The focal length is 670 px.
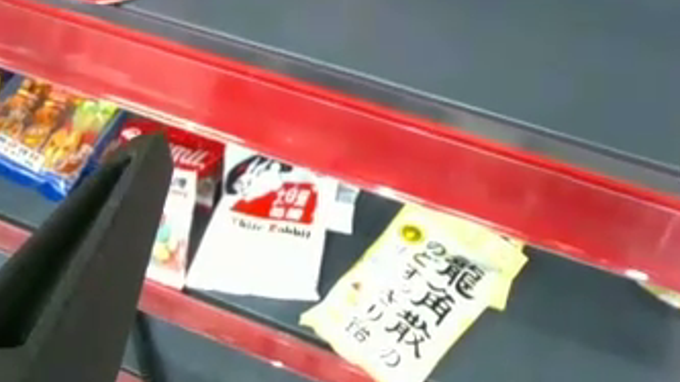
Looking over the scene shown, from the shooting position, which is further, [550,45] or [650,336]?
[650,336]

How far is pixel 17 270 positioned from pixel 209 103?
0.22 m

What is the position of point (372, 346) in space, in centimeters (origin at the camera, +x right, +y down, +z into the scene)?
(3.0, 14.2, 61.8)

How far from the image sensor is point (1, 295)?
84mm

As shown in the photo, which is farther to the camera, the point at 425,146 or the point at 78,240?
the point at 425,146

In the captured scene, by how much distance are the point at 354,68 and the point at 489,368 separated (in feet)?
1.40

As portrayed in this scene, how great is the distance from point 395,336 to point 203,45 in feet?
1.30

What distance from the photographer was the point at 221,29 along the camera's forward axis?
29.9 cm

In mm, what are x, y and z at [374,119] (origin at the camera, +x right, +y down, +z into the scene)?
(14, -29, 271)

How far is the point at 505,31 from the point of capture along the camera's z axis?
0.931 feet

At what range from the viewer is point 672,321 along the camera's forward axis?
62.6cm

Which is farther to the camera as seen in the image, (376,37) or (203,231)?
(203,231)

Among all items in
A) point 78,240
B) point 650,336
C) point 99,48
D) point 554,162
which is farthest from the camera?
point 650,336

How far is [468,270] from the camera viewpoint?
64.6 cm

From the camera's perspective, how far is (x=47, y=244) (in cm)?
9.2

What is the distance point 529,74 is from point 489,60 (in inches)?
0.70

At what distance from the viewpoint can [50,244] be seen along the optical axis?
92 millimetres

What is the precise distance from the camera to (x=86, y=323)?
0.294 feet

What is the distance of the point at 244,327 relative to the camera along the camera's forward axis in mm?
675

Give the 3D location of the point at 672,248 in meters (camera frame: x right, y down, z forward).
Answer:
(0.125, 0.022, 0.247)

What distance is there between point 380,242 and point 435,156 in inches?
16.02

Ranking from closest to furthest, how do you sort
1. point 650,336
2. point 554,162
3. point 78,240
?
point 78,240 < point 554,162 < point 650,336

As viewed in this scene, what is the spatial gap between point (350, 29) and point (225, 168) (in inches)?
17.17
